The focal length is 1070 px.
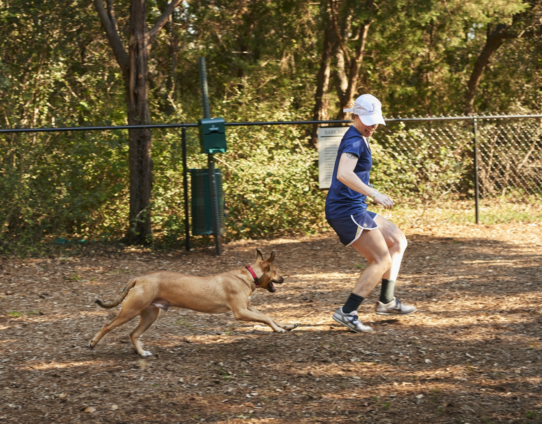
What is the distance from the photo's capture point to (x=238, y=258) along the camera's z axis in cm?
1647

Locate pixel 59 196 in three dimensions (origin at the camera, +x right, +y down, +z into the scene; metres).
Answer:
(-3.42, -0.25, 17.30)

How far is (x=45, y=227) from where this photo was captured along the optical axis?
17.2 m

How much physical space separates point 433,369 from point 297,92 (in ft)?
71.9

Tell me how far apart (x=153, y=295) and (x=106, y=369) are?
682 millimetres

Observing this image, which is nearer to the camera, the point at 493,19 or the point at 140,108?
the point at 140,108

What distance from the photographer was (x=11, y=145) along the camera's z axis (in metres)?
17.3

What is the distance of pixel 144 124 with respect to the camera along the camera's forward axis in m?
18.1

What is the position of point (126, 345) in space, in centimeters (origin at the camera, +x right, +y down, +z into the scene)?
(-129, 119, 952)

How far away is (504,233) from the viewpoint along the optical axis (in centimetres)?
1845

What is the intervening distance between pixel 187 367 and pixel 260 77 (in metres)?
19.5

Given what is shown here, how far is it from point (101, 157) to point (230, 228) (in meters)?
2.53

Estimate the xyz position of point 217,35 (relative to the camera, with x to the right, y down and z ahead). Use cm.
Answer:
(-142, -469, 2850)

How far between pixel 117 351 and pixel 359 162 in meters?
2.63

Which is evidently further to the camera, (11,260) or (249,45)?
(249,45)

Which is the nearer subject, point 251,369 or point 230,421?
point 230,421

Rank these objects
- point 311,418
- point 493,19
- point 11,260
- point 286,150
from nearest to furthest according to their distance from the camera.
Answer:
point 311,418, point 11,260, point 286,150, point 493,19

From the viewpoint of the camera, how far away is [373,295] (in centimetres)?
1233

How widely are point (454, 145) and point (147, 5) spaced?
31.4 feet

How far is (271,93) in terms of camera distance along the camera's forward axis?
27453 millimetres

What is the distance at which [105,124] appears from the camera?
22.7 m

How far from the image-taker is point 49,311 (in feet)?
38.5

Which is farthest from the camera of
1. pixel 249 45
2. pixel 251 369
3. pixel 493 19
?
pixel 249 45
